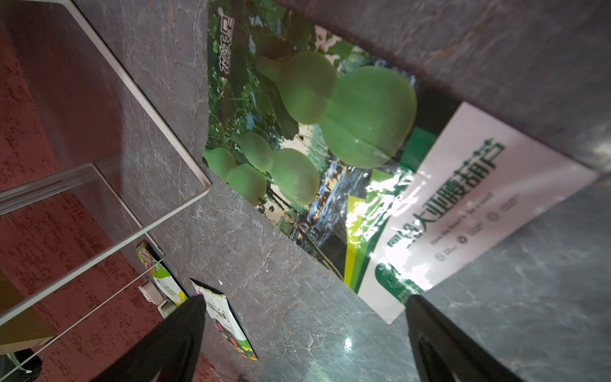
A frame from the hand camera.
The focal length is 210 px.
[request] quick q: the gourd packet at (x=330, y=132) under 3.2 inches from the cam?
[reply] no
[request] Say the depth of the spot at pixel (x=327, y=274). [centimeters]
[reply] 16.7 centimeters
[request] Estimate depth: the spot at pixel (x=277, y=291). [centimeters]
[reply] 22.2 centimeters
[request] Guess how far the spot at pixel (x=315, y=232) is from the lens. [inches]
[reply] 5.8 inches
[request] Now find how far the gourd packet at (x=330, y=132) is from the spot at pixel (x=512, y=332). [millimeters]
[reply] 131 millimeters
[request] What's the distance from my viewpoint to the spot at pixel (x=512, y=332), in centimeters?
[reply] 10.8 centimeters
